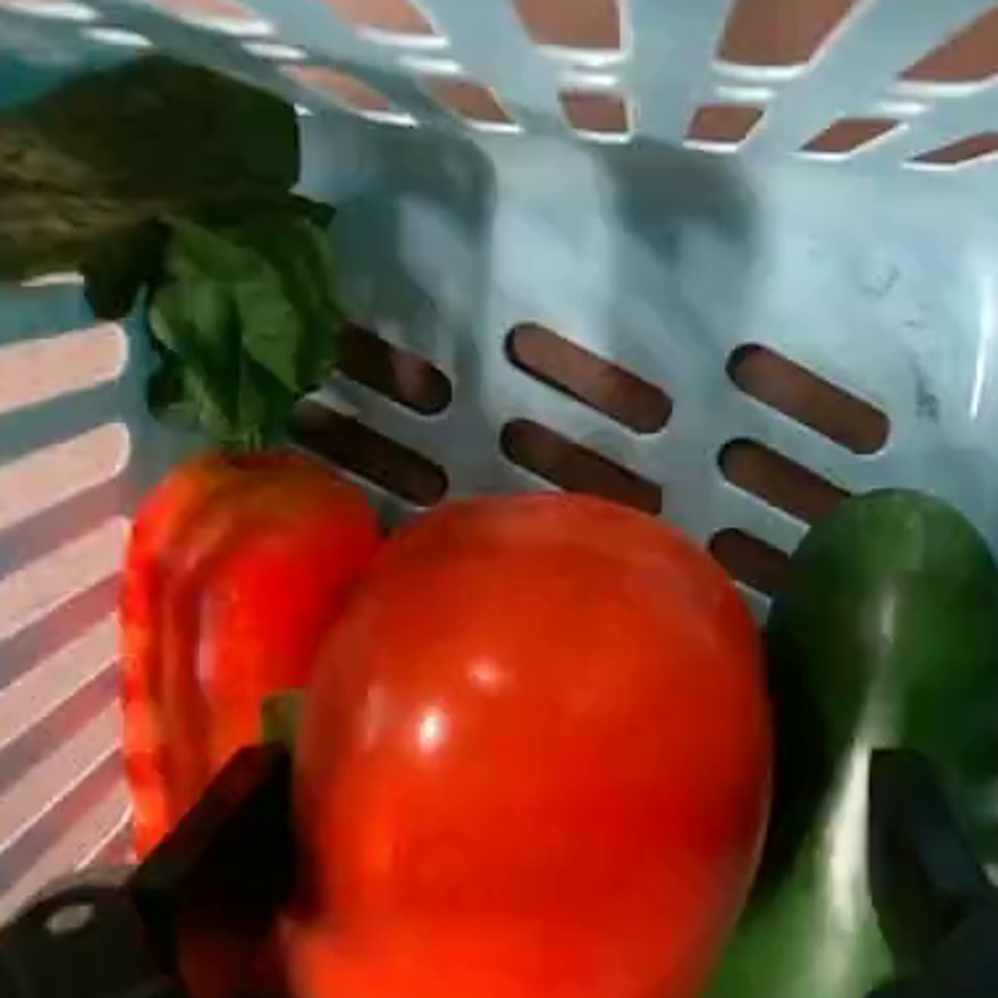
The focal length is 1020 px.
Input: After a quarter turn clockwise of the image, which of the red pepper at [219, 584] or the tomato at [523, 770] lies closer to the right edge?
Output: the red pepper
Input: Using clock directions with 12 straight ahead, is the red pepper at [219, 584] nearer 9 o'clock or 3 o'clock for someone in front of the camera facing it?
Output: 3 o'clock
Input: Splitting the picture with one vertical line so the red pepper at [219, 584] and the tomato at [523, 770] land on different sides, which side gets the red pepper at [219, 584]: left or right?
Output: left
